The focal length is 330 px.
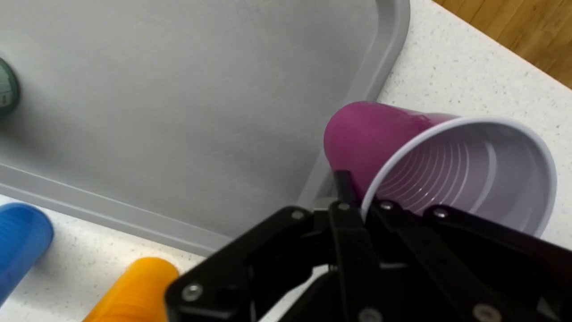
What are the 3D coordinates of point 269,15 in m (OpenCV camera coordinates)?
(-0.016, -0.114, 0.264)

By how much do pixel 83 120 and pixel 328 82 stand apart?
218 millimetres

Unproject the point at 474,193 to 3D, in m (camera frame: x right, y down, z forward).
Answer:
(0.101, 0.020, 0.178)

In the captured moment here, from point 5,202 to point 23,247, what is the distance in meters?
0.061

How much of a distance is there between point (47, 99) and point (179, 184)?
0.432 ft

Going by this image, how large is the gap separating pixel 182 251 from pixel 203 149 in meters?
0.119

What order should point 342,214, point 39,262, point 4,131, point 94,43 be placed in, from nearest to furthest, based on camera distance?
point 342,214
point 94,43
point 4,131
point 39,262

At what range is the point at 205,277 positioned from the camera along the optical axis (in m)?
0.088

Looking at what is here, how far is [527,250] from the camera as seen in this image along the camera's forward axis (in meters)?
0.101

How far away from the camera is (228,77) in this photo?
280 mm

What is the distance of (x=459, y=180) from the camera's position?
18.6 centimetres

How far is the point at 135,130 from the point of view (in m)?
0.294

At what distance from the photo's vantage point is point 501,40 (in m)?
1.124

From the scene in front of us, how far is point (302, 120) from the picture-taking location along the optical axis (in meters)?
0.296

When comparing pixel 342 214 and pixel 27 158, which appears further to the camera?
pixel 27 158

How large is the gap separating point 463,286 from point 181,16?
266 mm

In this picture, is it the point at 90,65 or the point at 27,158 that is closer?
the point at 90,65

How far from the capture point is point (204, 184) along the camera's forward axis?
315mm

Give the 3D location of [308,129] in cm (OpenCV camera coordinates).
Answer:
(1.7, -2.6, 29.9)

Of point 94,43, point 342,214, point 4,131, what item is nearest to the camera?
point 342,214

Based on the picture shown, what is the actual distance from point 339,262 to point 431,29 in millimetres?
254

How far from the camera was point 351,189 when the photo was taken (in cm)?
14.3

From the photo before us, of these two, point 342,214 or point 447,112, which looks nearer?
point 342,214
